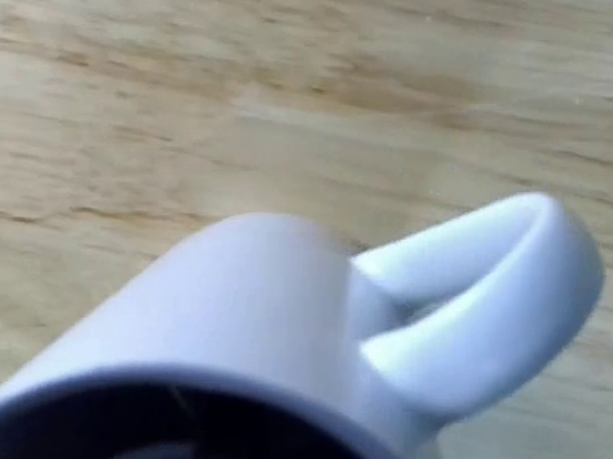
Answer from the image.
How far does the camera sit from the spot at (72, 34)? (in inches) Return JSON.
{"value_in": 9.6}
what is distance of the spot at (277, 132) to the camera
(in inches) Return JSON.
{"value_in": 9.7}
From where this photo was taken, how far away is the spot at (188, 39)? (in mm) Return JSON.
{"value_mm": 242}
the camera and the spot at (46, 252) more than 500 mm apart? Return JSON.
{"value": false}
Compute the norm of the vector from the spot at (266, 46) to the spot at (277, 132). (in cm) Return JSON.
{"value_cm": 2.1}
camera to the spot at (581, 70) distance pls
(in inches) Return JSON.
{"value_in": 9.3}
